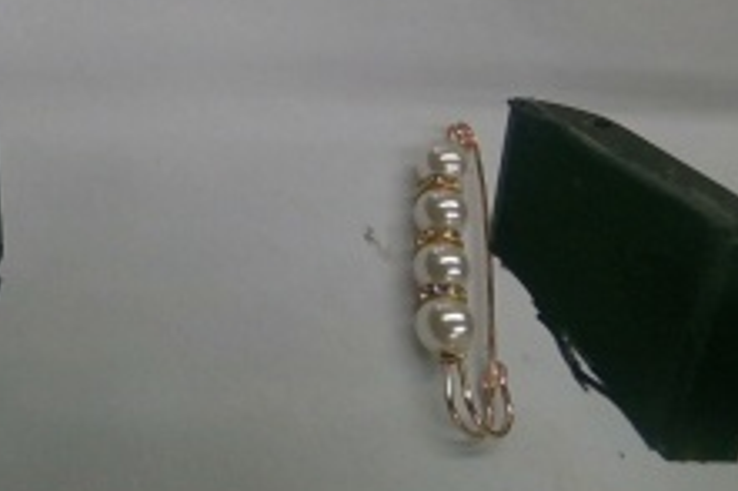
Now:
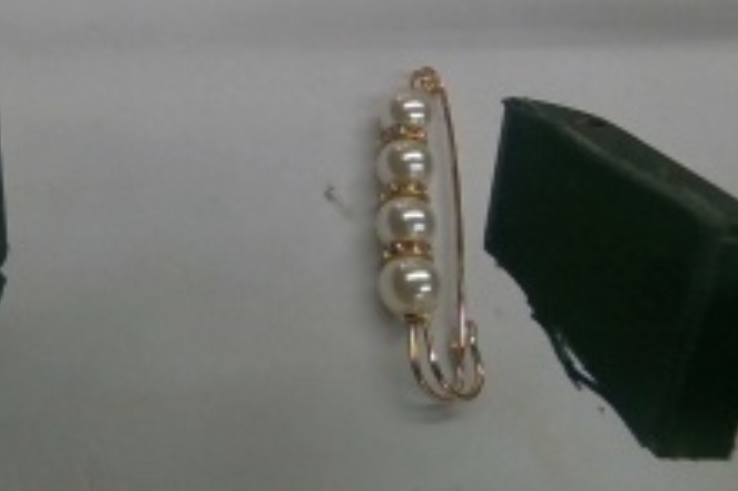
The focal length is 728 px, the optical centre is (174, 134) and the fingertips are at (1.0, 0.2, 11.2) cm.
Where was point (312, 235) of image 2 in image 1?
[350, 273]
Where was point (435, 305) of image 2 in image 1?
[469, 345]
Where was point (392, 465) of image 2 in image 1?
out of view
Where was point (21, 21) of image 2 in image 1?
[82, 57]
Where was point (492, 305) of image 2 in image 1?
[520, 349]
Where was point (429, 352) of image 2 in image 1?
[462, 389]
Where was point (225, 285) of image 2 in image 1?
[269, 316]
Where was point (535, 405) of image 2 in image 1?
[562, 446]
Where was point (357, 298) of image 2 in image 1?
[394, 335]
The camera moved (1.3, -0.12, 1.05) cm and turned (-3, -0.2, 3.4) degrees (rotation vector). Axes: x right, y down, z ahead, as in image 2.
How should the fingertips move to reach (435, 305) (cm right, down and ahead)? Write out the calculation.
In image 1: (469, 345)
Lens distortion: small
Corrected for the turn = (469, 345) rotated by (3, 0.2, -3.4) degrees = (479, 287)
Parallax in x = 479 - 435 = 44 px
Pixels from centre = 479 - 174 = 305 px
Depth = (focal length × move right - pixels from centre × move ahead) / parallax = (728 × 1.3 - 305 × 1.05) / 44 = (946.4 - 320.25) / 44 = 626.15 / 44 = 14.2 cm
Right of the camera = (x - centre x) × depth / focal length = (435 - 174) × 14.2 / 728 = 5.1 cm
Down from the camera = (y - centre y) × depth / focal length = (305 - 134) × 14.2 / 728 = 3.3 cm
From the fingertips = (right, down, depth) - fingertips = (5.1, 3.3, 14.2) - (1.0, 0.2, 11.2) = (4.1, 3.1, 3.0) cm
Between the fingers? no
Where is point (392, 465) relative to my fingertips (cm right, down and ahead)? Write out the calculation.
In image 1: out of view, so can't triangulate
Depth by eye ≈ 13.1 cm
Right of the camera = (x - centre x) × depth / focal length = (392 - 174) × 13.1 / 728 = 3.9 cm
Down from the camera = (y - centre y) × depth / focal length = (465 - 134) × 13.1 / 728 = 6.0 cm
From the fingertips = (right, down, depth) - fingertips = (3.9, 6.0, 13.1) - (1.0, 0.2, 11.2) = (2.9, 5.8, 1.9) cm
Between the fingers? no
